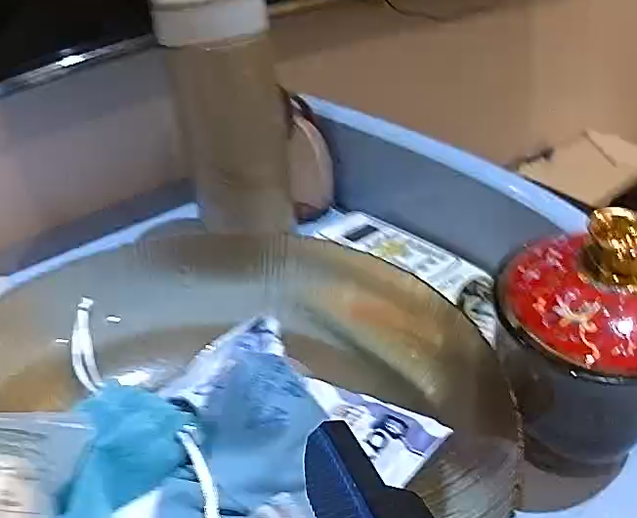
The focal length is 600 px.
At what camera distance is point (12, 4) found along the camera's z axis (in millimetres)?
334

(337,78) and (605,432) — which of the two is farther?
(337,78)

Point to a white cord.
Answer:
(209,496)

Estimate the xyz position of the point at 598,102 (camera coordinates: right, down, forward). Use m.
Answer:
(0.565, -0.295, 1.063)

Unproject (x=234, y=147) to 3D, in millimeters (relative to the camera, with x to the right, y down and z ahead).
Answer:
(-53, -73, 387)

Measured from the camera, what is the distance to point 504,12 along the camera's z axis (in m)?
0.788

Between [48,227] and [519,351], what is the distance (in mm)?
435

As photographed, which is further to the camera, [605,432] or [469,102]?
[469,102]

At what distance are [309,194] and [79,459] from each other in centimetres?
31.0

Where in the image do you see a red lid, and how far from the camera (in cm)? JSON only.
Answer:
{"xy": [599, 336], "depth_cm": 23.1}

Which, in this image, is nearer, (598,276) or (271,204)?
(598,276)

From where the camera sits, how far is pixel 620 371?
0.721 feet

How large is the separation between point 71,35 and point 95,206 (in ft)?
0.681

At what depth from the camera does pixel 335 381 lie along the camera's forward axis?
0.344 metres

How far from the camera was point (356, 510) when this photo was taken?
9.2 centimetres

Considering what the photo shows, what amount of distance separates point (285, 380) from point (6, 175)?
358 millimetres

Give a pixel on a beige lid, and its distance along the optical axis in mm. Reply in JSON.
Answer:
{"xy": [211, 14], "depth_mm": 336}

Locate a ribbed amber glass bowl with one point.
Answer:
(419, 326)

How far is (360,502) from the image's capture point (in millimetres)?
92

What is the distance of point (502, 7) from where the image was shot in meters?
0.782

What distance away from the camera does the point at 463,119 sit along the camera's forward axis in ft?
2.688
